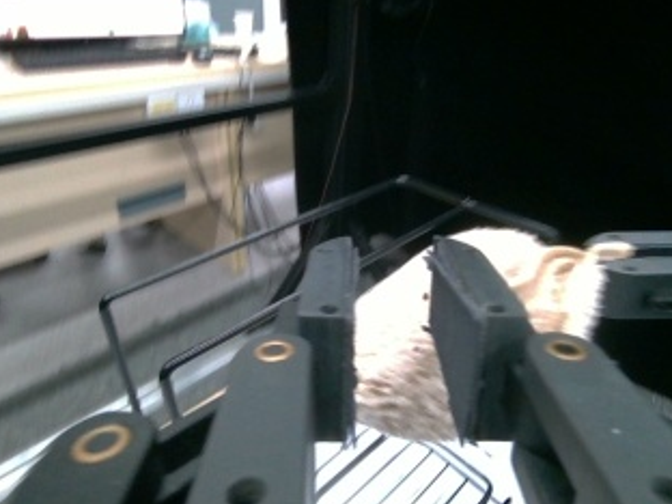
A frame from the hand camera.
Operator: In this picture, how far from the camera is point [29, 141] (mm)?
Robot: 814 millimeters
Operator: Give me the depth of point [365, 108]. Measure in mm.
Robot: 1344 millimeters
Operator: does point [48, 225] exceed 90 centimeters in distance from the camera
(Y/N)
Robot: Y
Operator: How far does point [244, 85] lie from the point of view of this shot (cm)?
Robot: 141.1 centimeters
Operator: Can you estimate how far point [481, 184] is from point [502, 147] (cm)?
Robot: 12.1 centimeters
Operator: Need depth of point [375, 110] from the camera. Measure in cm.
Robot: 137.2 centimeters
